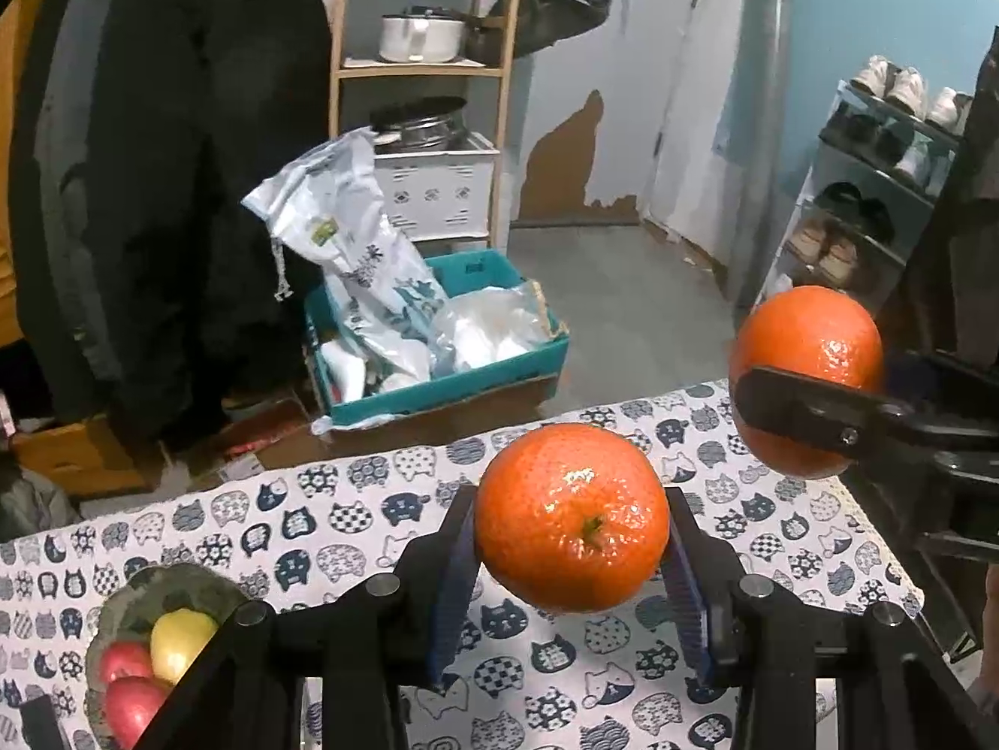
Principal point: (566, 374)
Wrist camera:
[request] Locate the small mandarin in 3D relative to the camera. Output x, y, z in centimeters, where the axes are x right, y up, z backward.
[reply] 0.1, -2.8, -8.8
